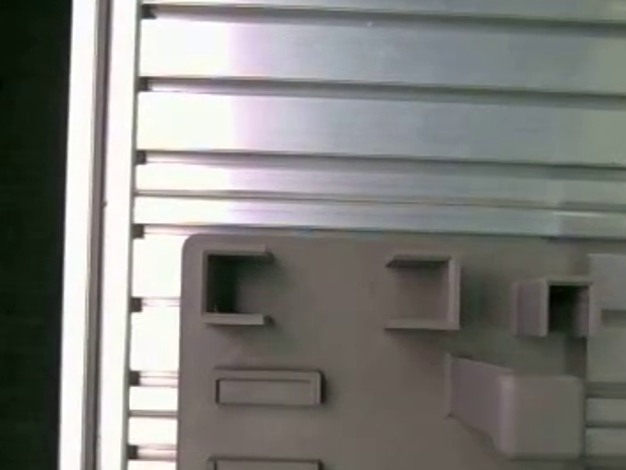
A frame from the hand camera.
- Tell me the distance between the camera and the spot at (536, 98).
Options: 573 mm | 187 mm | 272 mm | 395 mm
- 395 mm
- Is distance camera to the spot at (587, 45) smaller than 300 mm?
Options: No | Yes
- No
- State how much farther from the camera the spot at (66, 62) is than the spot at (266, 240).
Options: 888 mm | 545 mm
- 888 mm
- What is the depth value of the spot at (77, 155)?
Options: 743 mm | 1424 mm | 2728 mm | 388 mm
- 388 mm
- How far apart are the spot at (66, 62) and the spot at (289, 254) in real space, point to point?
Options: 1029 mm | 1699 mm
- 1029 mm
